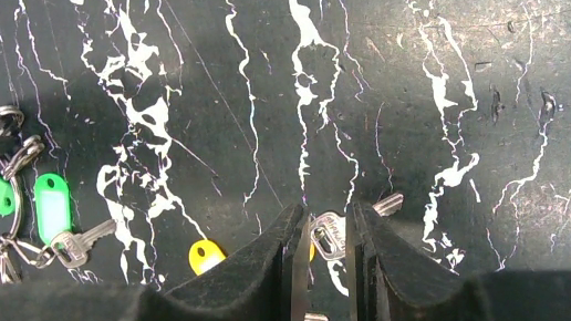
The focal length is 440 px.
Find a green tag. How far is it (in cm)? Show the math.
Location: (52, 198)
Opposite edges: (50, 173), (56, 236)
Span in pixels = √((56 - 50)² + (236 - 173)²) = 63 px
Physical span ≈ 4.0 cm
Depth = focal length × physical span / span in pixels = 440 × 4.0 / 63 = 27.9 cm
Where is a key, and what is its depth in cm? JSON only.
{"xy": [72, 248], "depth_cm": 26.9}
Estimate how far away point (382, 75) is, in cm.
20.4
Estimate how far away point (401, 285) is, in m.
0.078
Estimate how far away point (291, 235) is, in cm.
11.3
